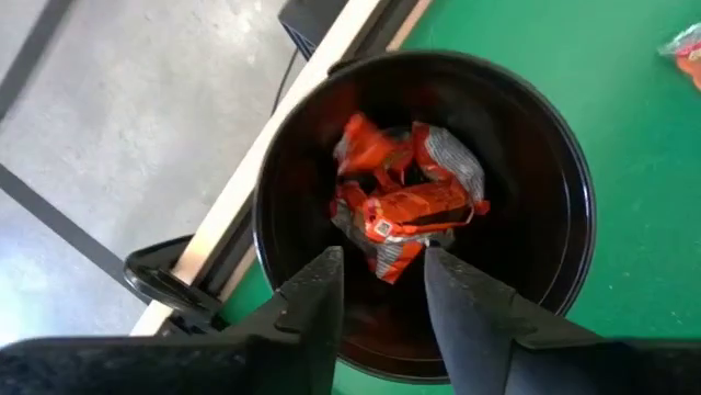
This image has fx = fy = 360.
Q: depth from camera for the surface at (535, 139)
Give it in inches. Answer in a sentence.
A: The estimated depth of the surface at (535, 139) from the camera is 6 inches.
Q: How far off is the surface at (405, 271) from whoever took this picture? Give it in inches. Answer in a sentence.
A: From where the picture was taken, the surface at (405, 271) is about 10 inches away.
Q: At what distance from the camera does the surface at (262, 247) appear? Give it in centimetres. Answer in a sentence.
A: The surface at (262, 247) has a depth from the camera of 16 centimetres.
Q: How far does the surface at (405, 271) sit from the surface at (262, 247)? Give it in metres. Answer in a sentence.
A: The direct distance between the surface at (262, 247) and the surface at (405, 271) works out to 0.13 metres.
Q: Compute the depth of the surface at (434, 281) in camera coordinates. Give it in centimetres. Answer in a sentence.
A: The estimated depth of the surface at (434, 281) from the camera is 9 centimetres.
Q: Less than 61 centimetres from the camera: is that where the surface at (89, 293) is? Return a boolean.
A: False
